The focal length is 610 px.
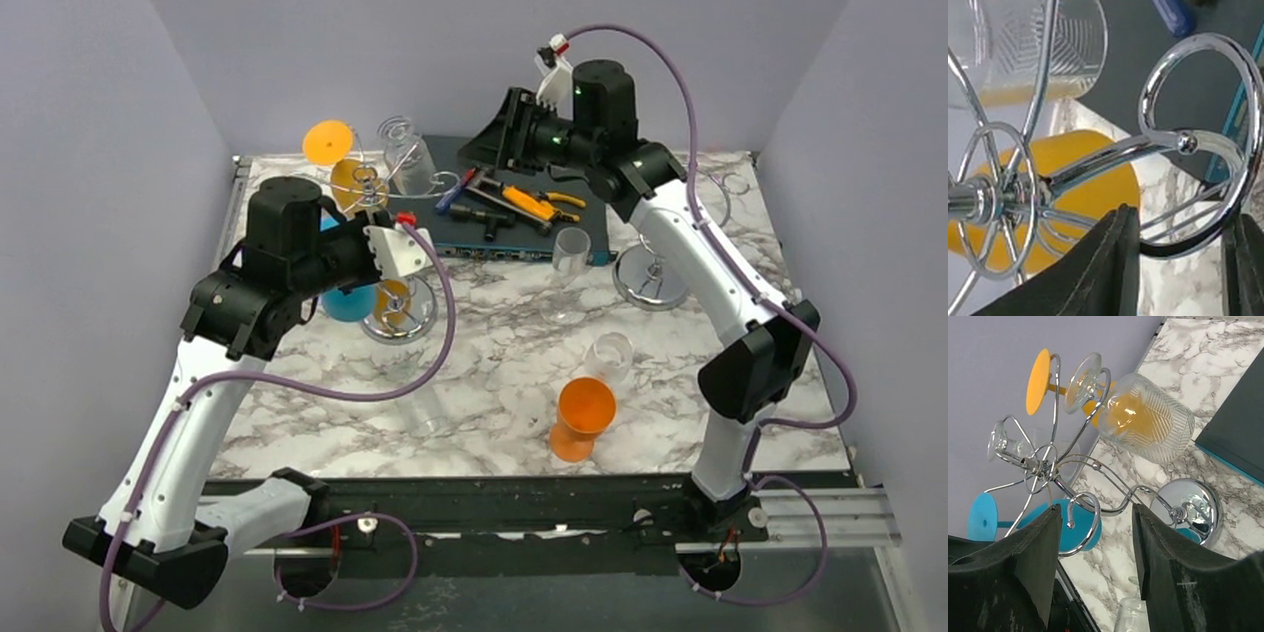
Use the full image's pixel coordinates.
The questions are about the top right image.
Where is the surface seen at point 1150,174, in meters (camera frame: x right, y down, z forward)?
(0.046, 0.017, 0.617)

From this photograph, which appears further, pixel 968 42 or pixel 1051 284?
pixel 968 42

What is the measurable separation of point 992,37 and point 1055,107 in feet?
1.502

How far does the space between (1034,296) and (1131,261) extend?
0.039 metres

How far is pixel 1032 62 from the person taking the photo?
0.298 m

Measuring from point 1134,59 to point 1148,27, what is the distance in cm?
3.3

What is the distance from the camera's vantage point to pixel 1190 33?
20.66 inches

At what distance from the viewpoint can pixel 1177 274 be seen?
0.582 metres

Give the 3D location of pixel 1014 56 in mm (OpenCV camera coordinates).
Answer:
(-42, -47, 291)

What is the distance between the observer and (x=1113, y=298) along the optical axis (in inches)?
4.29

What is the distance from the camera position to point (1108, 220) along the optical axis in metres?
0.136

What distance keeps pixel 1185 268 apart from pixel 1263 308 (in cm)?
50.2

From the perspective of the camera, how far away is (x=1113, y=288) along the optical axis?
10.9 centimetres

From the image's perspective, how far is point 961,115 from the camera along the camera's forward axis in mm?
684

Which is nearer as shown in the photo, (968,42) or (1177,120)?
(968,42)

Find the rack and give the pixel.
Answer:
(1188,143)

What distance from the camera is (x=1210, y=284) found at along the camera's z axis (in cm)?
55.3
